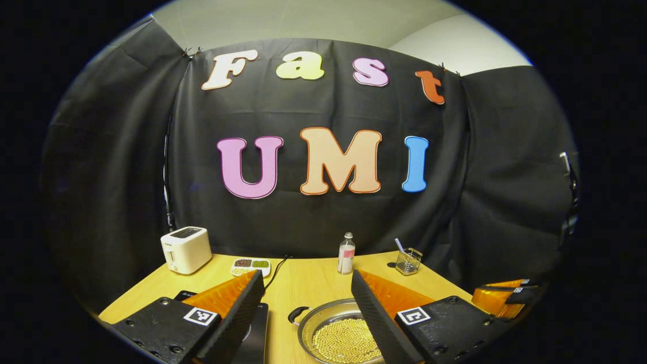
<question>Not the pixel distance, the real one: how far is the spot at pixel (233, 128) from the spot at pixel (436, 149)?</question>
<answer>946 millimeters</answer>
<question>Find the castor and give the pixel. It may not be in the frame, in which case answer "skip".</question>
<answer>skip</answer>
